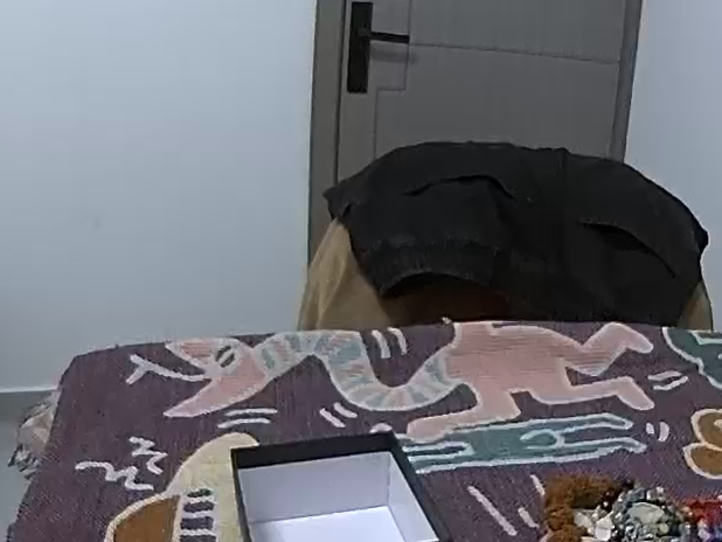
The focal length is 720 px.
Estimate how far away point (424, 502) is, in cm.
39.4
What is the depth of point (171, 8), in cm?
150.8
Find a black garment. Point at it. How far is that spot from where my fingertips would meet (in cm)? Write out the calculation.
Where the fingertips would meet: pixel (466, 532), depth ≈ 13.1 cm
Black garment: pixel (575, 236), depth ≈ 88.3 cm
Forward = object depth - fingertip depth = 88.3 - 13.1 = 75.2 cm
Right of the fingertips ≈ 13.4 cm
Down from the fingertips ≈ -17.0 cm
Distance = √(forward² + right² + down²) = √(75.2² + 13.4² + (-17.0)²) = 78.3 cm
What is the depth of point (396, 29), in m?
1.687
